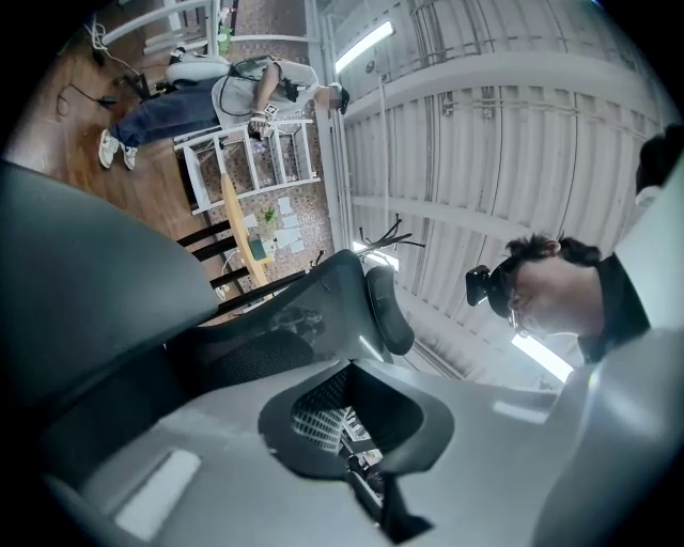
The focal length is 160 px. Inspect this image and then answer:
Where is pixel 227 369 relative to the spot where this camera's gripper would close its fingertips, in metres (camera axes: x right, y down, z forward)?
(-0.232, 0.124, 0.131)

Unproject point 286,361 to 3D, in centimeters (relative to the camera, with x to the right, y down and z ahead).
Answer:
(-13.1, 19.2, 32.5)

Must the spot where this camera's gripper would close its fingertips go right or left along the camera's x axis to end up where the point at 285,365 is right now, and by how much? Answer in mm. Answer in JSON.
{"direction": "left", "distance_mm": 141}

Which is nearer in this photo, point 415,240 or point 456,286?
point 456,286

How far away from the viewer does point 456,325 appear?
2124mm

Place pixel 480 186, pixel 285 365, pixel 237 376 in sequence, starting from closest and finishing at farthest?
pixel 237 376
pixel 285 365
pixel 480 186

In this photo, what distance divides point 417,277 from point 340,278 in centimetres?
245.1

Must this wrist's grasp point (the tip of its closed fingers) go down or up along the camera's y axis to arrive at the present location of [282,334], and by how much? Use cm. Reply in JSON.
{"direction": "down", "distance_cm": 7.5}

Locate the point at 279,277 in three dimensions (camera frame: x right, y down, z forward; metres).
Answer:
(-1.300, 0.027, 3.050)

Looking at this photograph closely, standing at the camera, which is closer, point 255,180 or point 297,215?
point 255,180

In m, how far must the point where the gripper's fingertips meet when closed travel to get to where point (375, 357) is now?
0.478

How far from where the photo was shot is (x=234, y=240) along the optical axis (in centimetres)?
78.4

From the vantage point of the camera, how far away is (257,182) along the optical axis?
1.846m

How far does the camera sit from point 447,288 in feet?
6.997

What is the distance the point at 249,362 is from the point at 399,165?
266.1 centimetres

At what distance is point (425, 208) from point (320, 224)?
79.24 inches

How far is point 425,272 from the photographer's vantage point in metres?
2.388

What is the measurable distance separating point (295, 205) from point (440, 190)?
2.322 m

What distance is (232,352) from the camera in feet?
0.828

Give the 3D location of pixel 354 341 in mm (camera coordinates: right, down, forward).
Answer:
(26, 197, 466)

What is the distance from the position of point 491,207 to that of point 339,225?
258.4cm

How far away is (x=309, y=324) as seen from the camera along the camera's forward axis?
0.373 metres

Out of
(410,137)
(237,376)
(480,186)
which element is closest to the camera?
(237,376)

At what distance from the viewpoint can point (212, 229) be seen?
93.8 centimetres

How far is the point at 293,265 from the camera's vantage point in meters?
3.126

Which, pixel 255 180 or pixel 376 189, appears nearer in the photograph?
pixel 255 180

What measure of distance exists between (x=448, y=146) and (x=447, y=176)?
0.350 metres
